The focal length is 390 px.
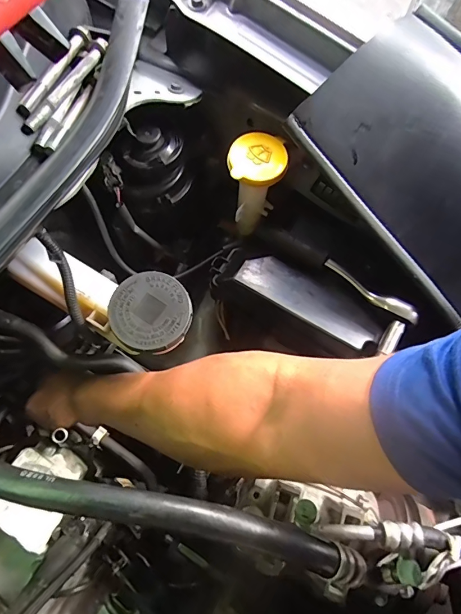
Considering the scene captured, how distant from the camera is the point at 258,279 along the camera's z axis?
44.4cm

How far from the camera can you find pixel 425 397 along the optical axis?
0.214 m

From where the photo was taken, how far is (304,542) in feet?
0.853

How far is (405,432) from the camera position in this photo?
0.214 m

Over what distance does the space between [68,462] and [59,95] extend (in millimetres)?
381

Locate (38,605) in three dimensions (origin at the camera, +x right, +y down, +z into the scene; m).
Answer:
(-0.176, 0.274, 0.355)

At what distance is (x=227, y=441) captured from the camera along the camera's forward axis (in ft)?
1.030

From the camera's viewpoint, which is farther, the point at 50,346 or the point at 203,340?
the point at 203,340

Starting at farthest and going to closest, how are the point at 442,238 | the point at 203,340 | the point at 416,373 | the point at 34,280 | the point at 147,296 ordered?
the point at 203,340 > the point at 34,280 > the point at 442,238 > the point at 147,296 > the point at 416,373

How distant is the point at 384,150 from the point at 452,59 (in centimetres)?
9.2

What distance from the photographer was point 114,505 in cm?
25.0

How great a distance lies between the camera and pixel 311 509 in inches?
12.62

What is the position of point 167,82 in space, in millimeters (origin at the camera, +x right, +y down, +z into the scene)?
(-64, -228, 393)

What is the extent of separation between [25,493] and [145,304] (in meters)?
0.155

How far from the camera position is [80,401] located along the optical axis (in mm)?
406

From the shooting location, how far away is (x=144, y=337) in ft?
1.020

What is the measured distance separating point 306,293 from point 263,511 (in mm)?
228

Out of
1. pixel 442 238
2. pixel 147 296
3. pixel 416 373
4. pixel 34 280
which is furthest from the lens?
pixel 34 280

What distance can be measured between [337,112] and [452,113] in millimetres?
93

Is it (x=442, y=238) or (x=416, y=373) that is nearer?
(x=416, y=373)

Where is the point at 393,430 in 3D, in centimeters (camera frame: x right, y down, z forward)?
(9.2, 7.0, 21.9)

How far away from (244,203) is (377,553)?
379 millimetres

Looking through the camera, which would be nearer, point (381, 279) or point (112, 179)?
point (112, 179)
